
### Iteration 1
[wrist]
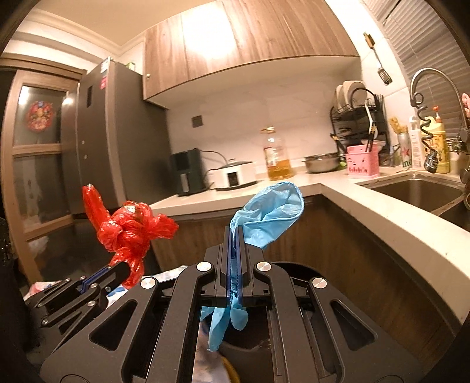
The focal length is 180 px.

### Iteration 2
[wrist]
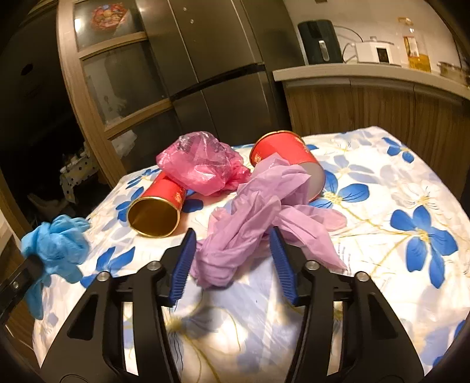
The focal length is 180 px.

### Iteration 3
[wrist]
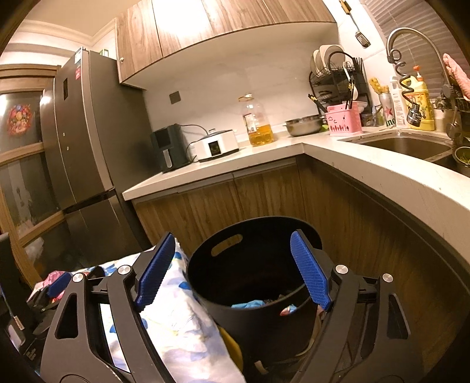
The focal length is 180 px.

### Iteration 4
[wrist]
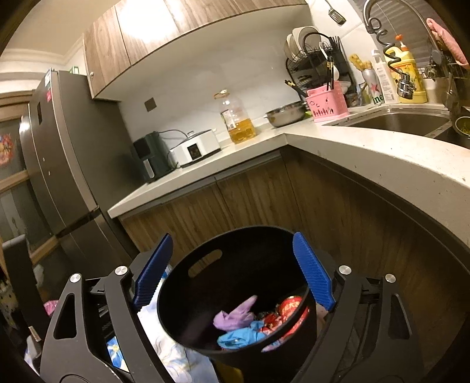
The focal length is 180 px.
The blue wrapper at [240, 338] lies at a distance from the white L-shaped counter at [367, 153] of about 34.4 centimetres.
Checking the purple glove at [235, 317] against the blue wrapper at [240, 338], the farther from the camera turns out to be the purple glove.
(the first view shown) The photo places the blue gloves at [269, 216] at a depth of 13.9 centimetres.
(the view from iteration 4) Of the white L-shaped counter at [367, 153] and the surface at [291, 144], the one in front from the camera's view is the white L-shaped counter at [367, 153].
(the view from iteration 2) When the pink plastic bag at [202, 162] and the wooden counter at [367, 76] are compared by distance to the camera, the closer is the pink plastic bag.
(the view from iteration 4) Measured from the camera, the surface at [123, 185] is 100.6 centimetres away.
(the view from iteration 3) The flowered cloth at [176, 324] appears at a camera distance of 23.2 centimetres.
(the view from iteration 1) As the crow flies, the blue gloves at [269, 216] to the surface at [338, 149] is 130.6 centimetres.
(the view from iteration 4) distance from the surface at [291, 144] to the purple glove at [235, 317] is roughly 56.0 centimetres
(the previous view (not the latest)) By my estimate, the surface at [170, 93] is 123.2 centimetres from the camera.
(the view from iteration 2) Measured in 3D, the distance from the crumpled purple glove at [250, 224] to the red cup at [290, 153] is 8.7 centimetres.
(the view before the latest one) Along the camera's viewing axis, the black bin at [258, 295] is 39.3 centimetres out.
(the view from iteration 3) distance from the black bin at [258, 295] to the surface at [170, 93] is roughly 143.6 centimetres
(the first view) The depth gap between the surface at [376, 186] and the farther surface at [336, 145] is 65.2 centimetres.
